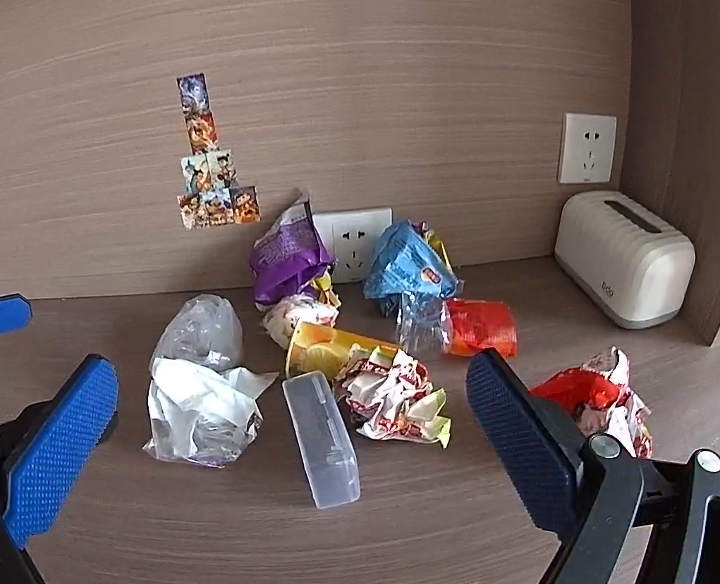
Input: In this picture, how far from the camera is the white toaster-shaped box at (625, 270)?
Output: 370mm
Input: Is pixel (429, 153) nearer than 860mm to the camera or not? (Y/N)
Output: Y
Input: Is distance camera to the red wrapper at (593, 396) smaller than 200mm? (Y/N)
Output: N
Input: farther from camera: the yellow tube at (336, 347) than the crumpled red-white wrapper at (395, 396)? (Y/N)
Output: Y
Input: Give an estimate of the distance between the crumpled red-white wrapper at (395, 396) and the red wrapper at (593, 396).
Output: 137mm
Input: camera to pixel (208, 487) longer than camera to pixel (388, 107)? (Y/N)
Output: N
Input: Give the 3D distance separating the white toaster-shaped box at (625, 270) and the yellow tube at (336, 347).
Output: 290mm
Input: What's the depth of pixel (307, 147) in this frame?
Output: 399mm
